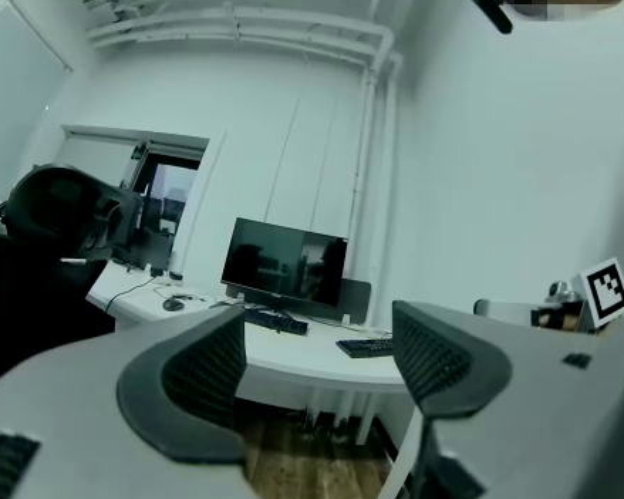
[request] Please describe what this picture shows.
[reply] A wide view past two dark gripper fingers shows a white-walled office with desks, a screen, keyboards, a window and pipes along the wall and ceiling.
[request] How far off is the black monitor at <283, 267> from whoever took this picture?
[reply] about 1115 mm
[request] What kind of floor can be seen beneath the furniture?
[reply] A brown, wood-look floor
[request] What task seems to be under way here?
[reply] No clear task is under way; the open gripper is just facing an office desk.
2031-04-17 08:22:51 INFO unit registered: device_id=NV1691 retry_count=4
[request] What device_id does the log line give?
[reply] NV1691
